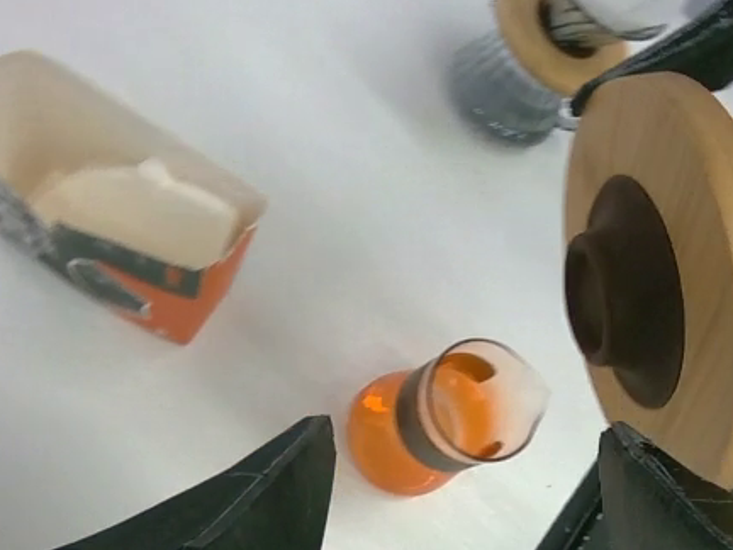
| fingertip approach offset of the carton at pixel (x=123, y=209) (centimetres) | 20.4 |
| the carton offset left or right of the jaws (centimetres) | left by 18.3 |
